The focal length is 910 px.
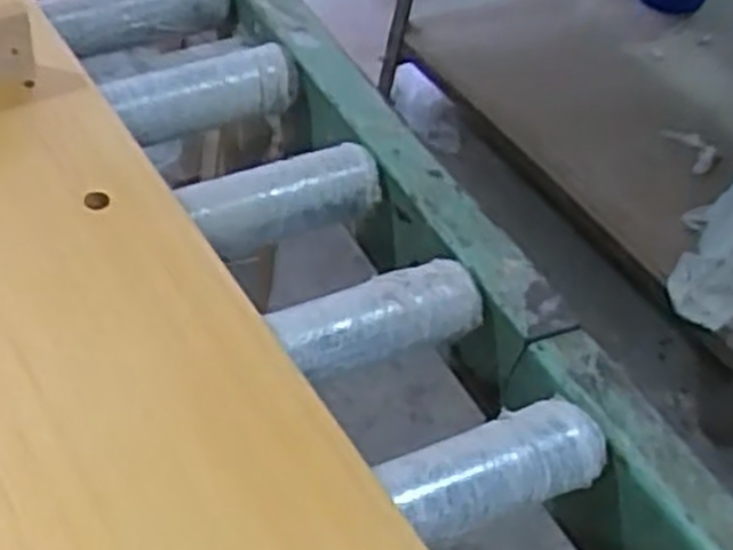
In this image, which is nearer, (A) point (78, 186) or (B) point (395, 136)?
(A) point (78, 186)

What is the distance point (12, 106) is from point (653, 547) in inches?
22.45

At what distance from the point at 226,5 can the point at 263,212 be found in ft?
0.992

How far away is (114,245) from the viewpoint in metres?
0.630

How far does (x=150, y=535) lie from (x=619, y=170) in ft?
4.603

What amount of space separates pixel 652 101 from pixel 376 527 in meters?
1.552

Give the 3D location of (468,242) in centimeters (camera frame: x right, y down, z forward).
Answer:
(7.3, -2.1, 75.5)

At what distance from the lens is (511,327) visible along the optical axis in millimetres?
709

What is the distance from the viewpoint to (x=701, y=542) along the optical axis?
1.964 feet

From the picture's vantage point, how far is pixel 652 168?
5.878 ft

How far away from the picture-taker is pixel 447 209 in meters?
0.783

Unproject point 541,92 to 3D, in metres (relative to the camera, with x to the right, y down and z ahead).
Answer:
(0.307, -0.330, 1.920)

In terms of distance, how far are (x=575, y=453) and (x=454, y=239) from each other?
201mm

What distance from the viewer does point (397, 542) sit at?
1.720ft

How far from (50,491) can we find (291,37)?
0.553m

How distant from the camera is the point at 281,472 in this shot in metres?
0.535

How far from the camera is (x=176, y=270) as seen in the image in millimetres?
616

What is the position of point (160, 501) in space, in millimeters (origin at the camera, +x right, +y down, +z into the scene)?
(-118, 130, 505)

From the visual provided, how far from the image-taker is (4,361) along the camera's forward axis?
0.549 m
